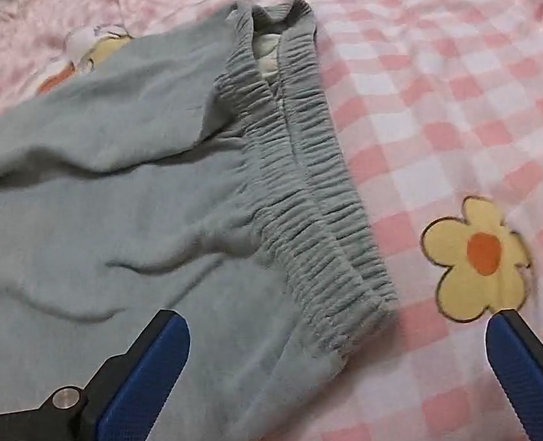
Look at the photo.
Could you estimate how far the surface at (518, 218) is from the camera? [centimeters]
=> 13.1
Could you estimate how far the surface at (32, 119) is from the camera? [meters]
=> 0.314
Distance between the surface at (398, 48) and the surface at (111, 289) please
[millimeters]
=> 200
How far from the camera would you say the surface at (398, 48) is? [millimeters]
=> 207
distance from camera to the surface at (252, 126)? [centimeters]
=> 20.6
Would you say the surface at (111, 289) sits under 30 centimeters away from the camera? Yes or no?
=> yes
